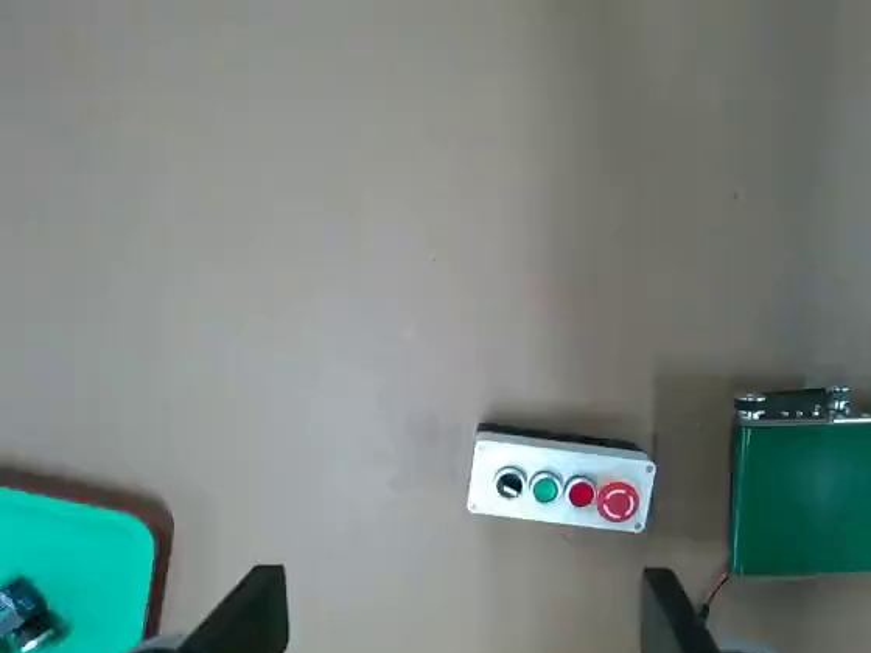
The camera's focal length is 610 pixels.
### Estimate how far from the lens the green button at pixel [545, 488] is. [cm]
55.4 centimetres

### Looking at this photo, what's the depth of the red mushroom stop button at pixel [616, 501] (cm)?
54.8 centimetres

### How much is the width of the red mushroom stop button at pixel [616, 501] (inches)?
1.5 inches

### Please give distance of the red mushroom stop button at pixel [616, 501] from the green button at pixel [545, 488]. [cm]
6.6 centimetres

